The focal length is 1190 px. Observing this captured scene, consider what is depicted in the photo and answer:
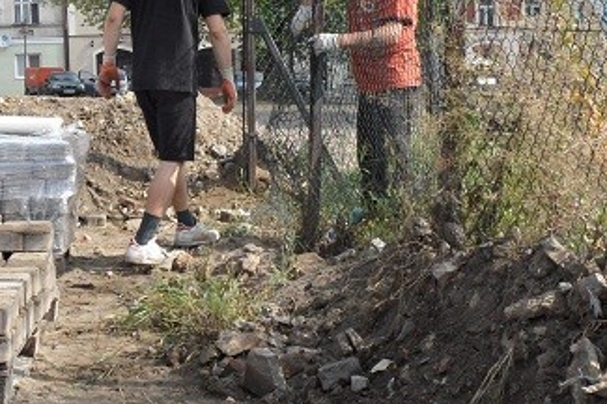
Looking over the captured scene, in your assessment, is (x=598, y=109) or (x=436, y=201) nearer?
(x=598, y=109)

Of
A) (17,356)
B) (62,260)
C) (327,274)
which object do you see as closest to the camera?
(17,356)

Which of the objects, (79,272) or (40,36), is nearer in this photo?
(79,272)

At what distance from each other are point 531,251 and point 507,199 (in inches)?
25.0

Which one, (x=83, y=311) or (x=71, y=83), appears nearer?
(x=83, y=311)

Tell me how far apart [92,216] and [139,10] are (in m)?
3.31

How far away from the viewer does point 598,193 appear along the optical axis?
4.20 meters

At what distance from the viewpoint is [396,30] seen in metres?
6.14

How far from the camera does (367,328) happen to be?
499 cm

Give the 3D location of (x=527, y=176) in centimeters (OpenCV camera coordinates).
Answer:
(89, -10, 474)

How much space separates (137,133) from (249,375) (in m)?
9.07

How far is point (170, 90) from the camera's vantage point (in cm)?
684

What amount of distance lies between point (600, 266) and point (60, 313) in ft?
10.3

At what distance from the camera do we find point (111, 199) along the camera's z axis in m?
11.0

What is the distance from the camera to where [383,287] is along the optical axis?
518 centimetres

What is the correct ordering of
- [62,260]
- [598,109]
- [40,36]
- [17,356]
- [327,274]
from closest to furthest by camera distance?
[598,109], [17,356], [327,274], [62,260], [40,36]

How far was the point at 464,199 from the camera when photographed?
16.9 feet

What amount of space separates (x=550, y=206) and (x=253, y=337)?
1388mm

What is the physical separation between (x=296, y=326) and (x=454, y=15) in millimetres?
1565

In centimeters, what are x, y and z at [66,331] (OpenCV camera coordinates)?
(-115, 63, 575)

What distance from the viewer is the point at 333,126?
7261 mm

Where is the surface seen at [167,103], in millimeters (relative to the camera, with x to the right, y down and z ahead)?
(-801, -575, 6926)

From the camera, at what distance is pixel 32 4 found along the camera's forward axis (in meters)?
65.3
